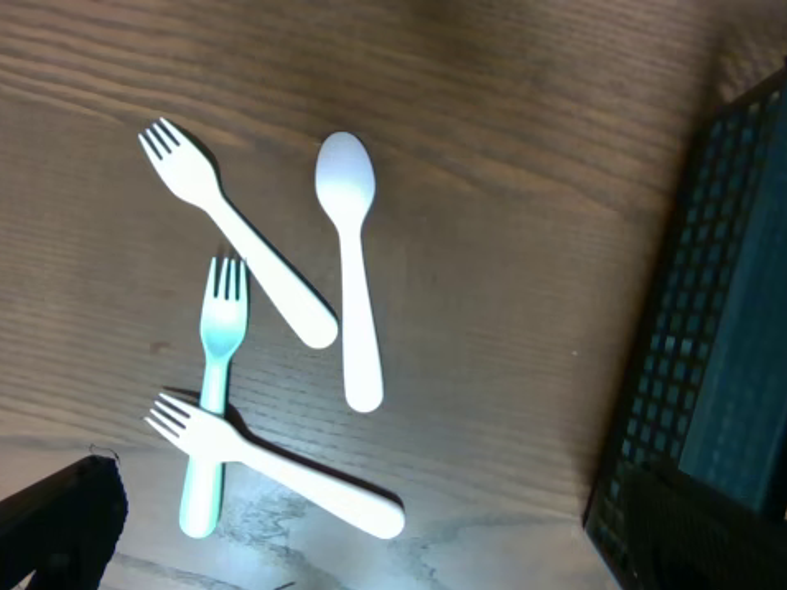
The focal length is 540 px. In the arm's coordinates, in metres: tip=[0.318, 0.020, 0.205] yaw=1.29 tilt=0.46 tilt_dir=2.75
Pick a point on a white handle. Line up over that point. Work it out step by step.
White handle: pixel (303, 310)
Going straight down, the gripper lands at: (341, 357)
Offset right in the image ≈ -0.022 m
Offset up in the image ≈ 0.027 m
Image right, in the arm's axes = (cos(yaw), sin(yaw)) = (cos(1.29), sin(1.29)) = (0.277, 0.961)
Image up, in the arm's axes = (-sin(yaw), cos(yaw)) = (-0.961, 0.277)
Move = offset right × image right + offset up × image up = -0.022 × (0.277, 0.961) + 0.027 × (-0.961, 0.277) = (-0.032, -0.014) m
Target = tip + move = (0.318, 0.020) + (-0.032, -0.014) = (0.286, 0.006) m
Distance to move = √((-0.032)² + (-0.014)²) = 0.035 m
Lined up to begin with (within 0.02 m)? 0.035 ≥ 0.02, so no
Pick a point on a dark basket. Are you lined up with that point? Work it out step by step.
Dark basket: pixel (753, 404)
Going straight down, the gripper lands at: (341, 357)
Offset right in the image ≈ 0.247 m
Offset up in the image ≈ -0.026 m
Image right, in the arm's axes = (cos(yaw), sin(yaw)) = (cos(1.29), sin(1.29)) = (0.277, 0.961)
Image up, in the arm's axes = (-sin(yaw), cos(yaw)) = (-0.961, 0.277)
Move = offset right × image right + offset up × image up = 0.247 × (0.277, 0.961) + (-0.026) × (-0.961, 0.277) = (0.093, 0.230) m
Target = tip + move = (0.318, 0.020) + (0.093, 0.230) = (0.411, 0.250) m
Distance to move = √(0.093² + 0.230²) = 0.248 m
Lined up (within 0.02 m)? 0.248 ≥ 0.02, so no
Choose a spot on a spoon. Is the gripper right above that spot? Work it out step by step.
Spoon: pixel (344, 163)
Going straight down, the gripper lands at: (341, 357)
Offset right in the image ≈ -0.001 m
Offset up in the image ≈ 0.111 m
Image right, in the arm's axes = (cos(yaw), sin(yaw)) = (cos(1.29), sin(1.29)) = (0.277, 0.961)
Image up, in the arm's axes = (-sin(yaw), cos(yaw)) = (-0.961, 0.277)
Move = offset right × image right + offset up × image up = -0.001 × (0.277, 0.961) + 0.111 × (-0.961, 0.277) = (-0.107, 0.030) m
Target = tip + move = (0.318, 0.020) + (-0.107, 0.030) = (0.211, 0.050) m
Distance to move = √((-0.107)² + 0.030²) = 0.111 m
Lined up (within 0.02 m)? 0.111 ≥ 0.02, so no
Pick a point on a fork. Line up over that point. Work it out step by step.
Fork: pixel (198, 430)
Going straight down, the gripper lands at: (341, 357)
Offset right in the image ≈ -0.081 m
Offset up in the image ≈ -0.041 m
Image right, in the arm's axes = (cos(yaw), sin(yaw)) = (cos(1.29), sin(1.29)) = (0.277, 0.961)
Image up, in the arm's axes = (-sin(yaw), cos(yaw)) = (-0.961, 0.277)
Move = offset right × image right + offset up × image up = -0.081 × (0.277, 0.961) + (-0.041) × (-0.961, 0.277) = (0.017, -0.089) m
Target = tip + move = (0.318, 0.020) + (0.017, -0.089) = (0.335, -0.069) m
Distance to move = √(0.017² + (-0.089)²) = 0.091 m
Lined up to begin with (within 0.02 m)? 0.091 ≥ 0.02, so no
